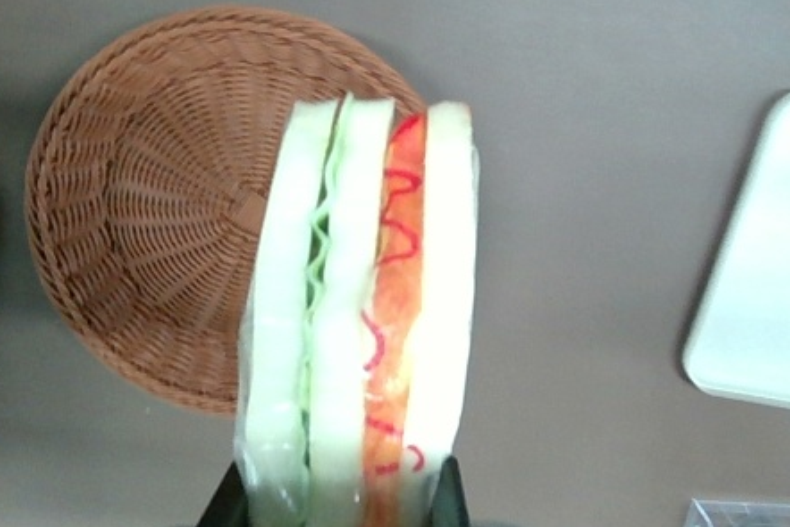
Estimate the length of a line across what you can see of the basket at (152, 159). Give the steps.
Actual size ≈ 27.1 cm
Opposite edges: (87, 346), (294, 14)
Apparent size = √((294 − 87)² + (346 − 14)²) = 391 px
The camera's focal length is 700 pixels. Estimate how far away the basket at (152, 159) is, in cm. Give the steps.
Depth = focal length × actual size ÷ apparent size = 700 × 27.1 ÷ 391 = 48.5 cm
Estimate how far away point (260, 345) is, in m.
0.155
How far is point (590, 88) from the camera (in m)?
0.525
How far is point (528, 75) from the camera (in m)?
0.518
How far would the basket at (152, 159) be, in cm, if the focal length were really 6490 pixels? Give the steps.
Depth = focal length × actual size ÷ apparent size = 6490 × 27.1 ÷ 391 = 449.8 cm
